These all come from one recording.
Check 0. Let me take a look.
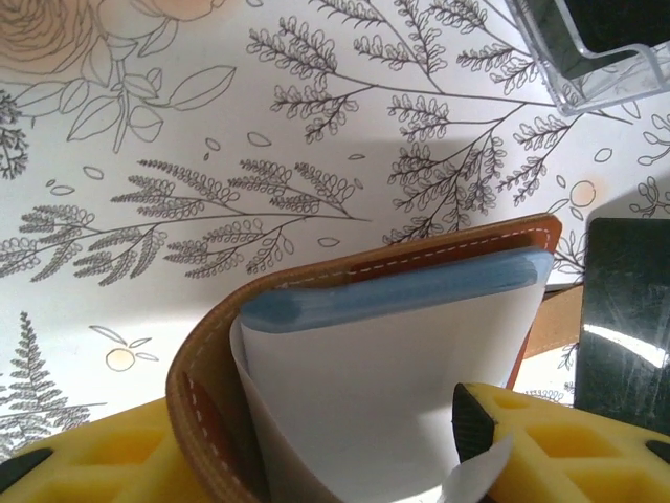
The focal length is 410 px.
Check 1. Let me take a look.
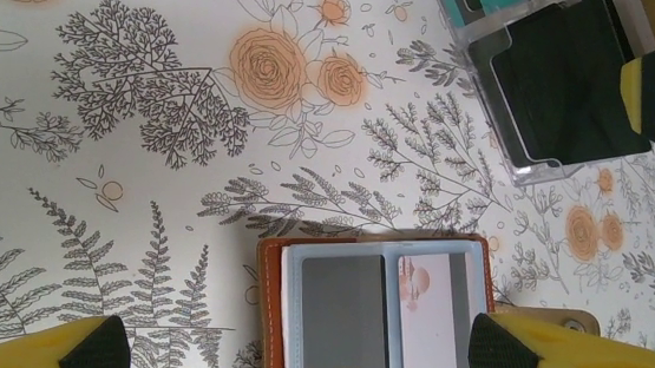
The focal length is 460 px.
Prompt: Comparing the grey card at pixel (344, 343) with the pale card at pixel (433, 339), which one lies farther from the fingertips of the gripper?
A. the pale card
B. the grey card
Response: A

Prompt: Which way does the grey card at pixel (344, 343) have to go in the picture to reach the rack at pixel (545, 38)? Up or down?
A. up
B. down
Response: A

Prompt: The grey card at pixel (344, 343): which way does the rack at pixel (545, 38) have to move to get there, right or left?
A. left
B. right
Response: A

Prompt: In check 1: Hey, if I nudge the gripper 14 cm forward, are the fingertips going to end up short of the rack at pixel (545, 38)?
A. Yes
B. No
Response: A

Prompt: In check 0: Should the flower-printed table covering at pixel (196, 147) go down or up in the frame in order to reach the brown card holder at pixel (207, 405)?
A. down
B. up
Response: A

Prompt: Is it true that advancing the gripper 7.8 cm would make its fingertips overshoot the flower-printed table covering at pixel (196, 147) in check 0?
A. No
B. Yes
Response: B

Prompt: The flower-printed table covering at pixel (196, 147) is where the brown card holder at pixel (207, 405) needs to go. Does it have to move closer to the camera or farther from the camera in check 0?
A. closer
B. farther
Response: B

